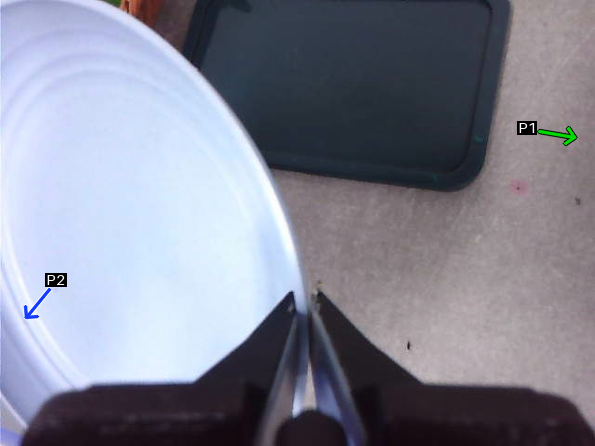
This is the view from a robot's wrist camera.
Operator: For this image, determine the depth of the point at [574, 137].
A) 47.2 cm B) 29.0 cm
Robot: B) 29.0 cm
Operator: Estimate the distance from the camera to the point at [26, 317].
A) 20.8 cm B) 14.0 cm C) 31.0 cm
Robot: A) 20.8 cm
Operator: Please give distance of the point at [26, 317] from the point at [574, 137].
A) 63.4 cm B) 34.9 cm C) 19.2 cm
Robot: B) 34.9 cm
